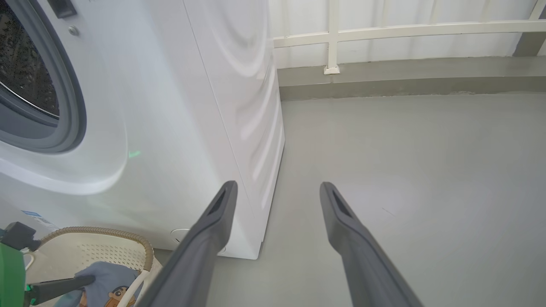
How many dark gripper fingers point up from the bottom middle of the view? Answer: There are two dark gripper fingers.
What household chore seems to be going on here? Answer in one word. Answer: Laundry
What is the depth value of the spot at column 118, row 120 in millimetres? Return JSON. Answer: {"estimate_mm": 214}
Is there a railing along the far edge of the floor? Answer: Yes, a pale one.
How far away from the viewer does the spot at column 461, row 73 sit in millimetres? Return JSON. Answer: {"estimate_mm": 711}
